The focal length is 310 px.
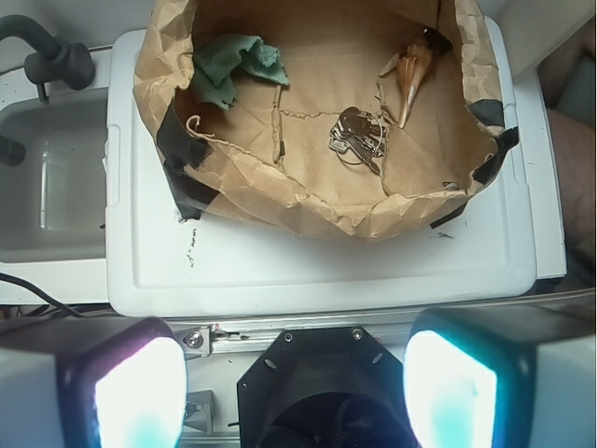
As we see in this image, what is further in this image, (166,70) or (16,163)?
(16,163)

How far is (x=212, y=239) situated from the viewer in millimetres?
290

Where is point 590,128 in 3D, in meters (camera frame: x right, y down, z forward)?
(0.435, -0.142, 0.384)

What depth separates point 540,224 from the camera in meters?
0.283

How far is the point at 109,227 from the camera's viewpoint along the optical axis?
292mm

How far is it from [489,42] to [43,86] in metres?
0.416

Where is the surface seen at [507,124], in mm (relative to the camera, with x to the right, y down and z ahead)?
(223, -103, 290)

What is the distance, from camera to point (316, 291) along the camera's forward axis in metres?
0.281

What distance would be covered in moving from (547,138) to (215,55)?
1.117 ft

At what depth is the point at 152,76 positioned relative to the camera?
20.0 centimetres

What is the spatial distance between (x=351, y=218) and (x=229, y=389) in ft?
0.683

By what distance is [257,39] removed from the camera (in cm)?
25.8

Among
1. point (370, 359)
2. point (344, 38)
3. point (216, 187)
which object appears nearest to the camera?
point (216, 187)

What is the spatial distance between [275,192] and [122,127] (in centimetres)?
22.0

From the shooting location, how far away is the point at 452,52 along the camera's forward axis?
26.5 centimetres

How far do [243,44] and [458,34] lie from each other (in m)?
0.168

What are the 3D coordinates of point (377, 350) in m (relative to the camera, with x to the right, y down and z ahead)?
(0.078, 0.102, 0.253)

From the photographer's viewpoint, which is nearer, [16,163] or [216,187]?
[216,187]

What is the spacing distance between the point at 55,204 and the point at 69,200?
0.060ft

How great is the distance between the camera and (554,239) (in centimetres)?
28.2

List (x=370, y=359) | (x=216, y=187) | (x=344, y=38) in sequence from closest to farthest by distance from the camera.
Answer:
(x=216, y=187) → (x=370, y=359) → (x=344, y=38)

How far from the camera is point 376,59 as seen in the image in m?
0.299

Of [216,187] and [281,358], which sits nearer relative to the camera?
[216,187]
